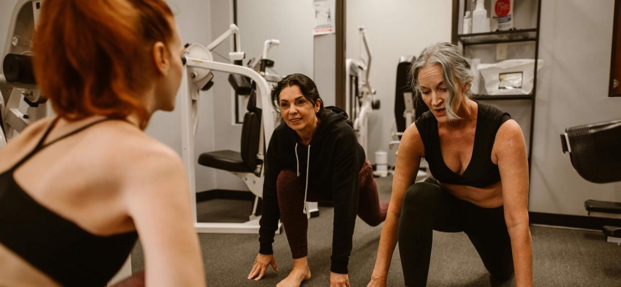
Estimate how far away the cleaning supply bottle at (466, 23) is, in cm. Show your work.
Endpoints: (467, 10), (466, 34)
Actual size ≈ 14.5 cm
Size in the image = √((467 − 466)² + (34 − 10)²) = 24 px
Focal length ≈ 380 px
Depth = focal length × actual size ÷ size in the image = 380 × 14.5 ÷ 24 = 229.6 cm
